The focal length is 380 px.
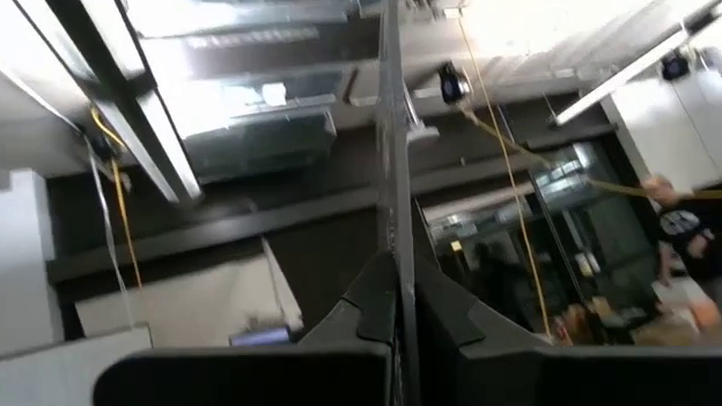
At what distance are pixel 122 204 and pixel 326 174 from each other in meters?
1.55

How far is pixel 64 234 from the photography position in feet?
7.99

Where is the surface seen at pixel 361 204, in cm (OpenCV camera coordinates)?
(0.9, 1.0, 329.2)

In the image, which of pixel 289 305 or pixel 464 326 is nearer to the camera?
pixel 464 326

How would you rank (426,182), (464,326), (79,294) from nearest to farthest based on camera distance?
(464,326)
(79,294)
(426,182)

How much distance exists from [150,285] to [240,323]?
2.209ft

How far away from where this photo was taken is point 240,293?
2814 millimetres

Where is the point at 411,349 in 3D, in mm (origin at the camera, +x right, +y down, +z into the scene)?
(11, 31, 78)

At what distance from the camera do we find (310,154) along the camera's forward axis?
3.03m

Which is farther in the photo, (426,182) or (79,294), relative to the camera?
(426,182)

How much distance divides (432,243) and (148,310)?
2.40 m

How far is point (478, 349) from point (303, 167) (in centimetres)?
321.7

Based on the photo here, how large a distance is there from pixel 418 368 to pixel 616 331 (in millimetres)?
2908

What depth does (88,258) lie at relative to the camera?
238.6 cm

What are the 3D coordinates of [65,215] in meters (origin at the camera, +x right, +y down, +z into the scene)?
(-1.964, 0.084, 2.472)

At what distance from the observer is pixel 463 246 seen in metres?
3.65

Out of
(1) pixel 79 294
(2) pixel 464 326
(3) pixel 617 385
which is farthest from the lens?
(1) pixel 79 294

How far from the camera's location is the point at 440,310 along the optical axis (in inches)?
2.74

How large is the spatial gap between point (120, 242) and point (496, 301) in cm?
317.9

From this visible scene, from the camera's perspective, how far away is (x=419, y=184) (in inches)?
139.49

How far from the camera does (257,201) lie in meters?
2.99

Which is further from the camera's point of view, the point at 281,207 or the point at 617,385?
the point at 281,207

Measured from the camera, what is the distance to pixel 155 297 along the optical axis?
8.475 feet
